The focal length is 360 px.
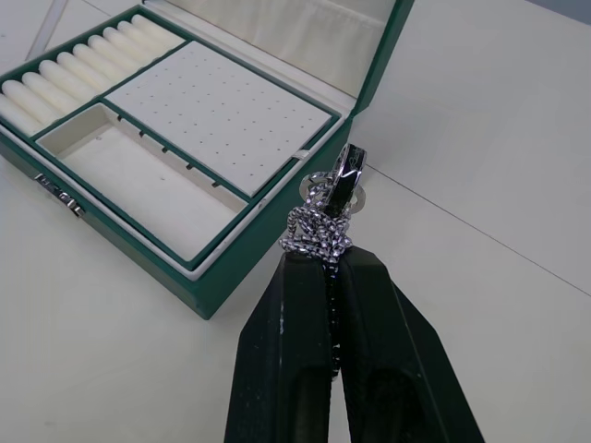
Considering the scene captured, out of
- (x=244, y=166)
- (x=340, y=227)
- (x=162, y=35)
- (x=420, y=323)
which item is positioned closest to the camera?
(x=420, y=323)

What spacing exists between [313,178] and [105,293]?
0.201 metres

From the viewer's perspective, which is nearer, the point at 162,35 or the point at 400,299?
the point at 400,299

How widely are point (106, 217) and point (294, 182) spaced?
0.378 feet

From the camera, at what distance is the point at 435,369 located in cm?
6.1

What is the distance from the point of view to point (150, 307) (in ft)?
0.782

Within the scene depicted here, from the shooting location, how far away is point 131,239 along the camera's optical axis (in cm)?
20.5

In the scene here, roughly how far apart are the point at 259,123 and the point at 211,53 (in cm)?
8.7

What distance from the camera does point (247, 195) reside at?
0.224 metres

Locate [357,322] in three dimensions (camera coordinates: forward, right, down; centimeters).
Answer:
(6.4, 1.1, 1.8)

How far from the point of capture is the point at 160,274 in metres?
0.214

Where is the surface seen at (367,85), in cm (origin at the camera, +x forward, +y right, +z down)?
(26.1, 5.3, -9.8)

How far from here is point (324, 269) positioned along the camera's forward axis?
0.082 metres

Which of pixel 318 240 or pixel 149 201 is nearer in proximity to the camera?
pixel 318 240

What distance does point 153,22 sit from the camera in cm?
31.1

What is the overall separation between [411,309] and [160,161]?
8.66 inches

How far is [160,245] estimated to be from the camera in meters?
0.201

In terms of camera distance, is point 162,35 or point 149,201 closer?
point 149,201

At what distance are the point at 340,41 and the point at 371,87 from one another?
40mm

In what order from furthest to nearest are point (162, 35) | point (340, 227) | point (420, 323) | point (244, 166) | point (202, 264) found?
point (162, 35) > point (244, 166) > point (202, 264) > point (340, 227) > point (420, 323)

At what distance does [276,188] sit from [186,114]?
0.088m

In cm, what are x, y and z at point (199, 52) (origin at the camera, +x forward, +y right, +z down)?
(29.0, -7.7, -13.6)

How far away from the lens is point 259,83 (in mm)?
278
